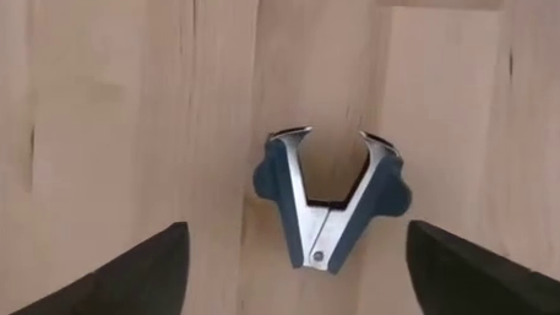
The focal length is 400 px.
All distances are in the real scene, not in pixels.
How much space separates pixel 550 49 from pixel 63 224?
0.205 m

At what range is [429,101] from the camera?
15.4 centimetres

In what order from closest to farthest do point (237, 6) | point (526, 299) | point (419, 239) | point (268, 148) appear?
1. point (526, 299)
2. point (419, 239)
3. point (268, 148)
4. point (237, 6)

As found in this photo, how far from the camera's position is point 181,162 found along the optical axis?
6.30 inches

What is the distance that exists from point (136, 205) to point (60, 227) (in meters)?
0.035

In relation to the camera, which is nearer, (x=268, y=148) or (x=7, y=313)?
(x=268, y=148)

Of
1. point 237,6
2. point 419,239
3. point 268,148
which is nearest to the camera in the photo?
point 419,239

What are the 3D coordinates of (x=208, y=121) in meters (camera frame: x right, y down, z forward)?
(-0.029, -0.014, 0.159)

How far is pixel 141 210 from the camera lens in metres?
0.161

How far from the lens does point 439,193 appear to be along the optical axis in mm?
155

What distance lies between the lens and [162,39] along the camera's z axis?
159mm

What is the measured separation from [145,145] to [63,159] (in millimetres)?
37

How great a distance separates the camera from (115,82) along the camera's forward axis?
16.1 centimetres

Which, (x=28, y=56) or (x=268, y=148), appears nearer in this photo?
(x=268, y=148)

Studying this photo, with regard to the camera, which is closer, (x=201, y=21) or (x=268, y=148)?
(x=268, y=148)

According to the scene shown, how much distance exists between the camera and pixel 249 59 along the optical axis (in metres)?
0.157

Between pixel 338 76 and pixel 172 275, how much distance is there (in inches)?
4.00

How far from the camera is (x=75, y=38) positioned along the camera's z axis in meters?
0.161

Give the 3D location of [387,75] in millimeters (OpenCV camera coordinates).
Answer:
(41, -31, 155)

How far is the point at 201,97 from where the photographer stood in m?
0.159

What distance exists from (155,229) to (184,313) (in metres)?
0.037

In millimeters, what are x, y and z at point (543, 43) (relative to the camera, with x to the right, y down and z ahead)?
(97, -42, 151)

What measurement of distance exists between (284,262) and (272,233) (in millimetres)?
13
